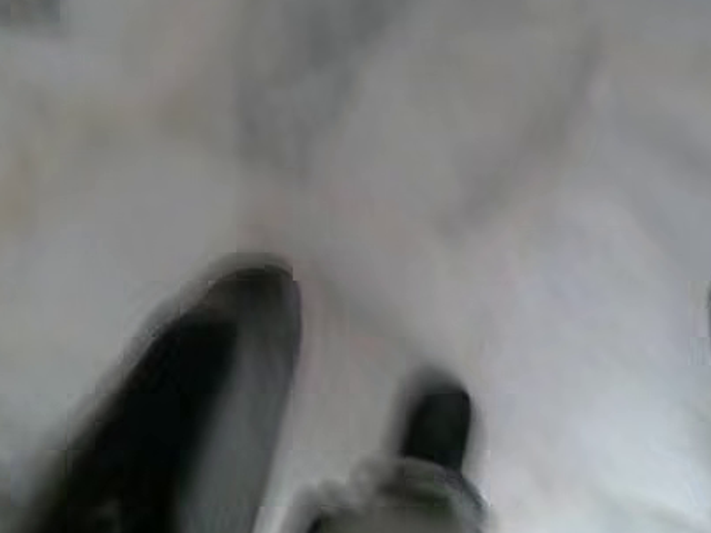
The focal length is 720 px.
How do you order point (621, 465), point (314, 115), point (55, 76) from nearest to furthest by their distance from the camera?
point (621, 465) < point (314, 115) < point (55, 76)

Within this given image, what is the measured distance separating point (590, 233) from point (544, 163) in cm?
7.5

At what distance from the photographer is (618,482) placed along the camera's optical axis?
22.92 inches

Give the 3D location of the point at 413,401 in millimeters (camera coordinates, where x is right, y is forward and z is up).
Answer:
(51, 612, -116)

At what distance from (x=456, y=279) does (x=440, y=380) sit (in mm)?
88

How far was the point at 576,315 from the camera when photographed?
0.602 meters

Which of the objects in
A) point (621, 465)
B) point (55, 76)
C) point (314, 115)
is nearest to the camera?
point (621, 465)

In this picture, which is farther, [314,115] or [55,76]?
[55,76]

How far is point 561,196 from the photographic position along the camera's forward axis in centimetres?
61.6

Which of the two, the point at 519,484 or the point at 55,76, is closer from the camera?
the point at 519,484

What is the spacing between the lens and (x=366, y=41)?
688 millimetres

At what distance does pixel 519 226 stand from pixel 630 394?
0.170m

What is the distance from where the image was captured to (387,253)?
635 mm

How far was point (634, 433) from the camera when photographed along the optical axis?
58.4 centimetres

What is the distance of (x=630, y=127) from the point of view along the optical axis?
0.617m

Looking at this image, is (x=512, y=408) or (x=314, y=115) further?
(x=314, y=115)

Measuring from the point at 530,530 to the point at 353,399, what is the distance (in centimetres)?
18.3

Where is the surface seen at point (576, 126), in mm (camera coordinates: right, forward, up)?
(198, 623, 125)

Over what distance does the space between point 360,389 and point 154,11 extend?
0.464 m

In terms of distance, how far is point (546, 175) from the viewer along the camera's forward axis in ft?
2.037

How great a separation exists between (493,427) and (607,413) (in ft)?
0.319

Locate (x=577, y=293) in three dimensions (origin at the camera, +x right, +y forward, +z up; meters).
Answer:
(0.193, 0.604, -0.024)

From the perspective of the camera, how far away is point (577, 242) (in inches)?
23.99
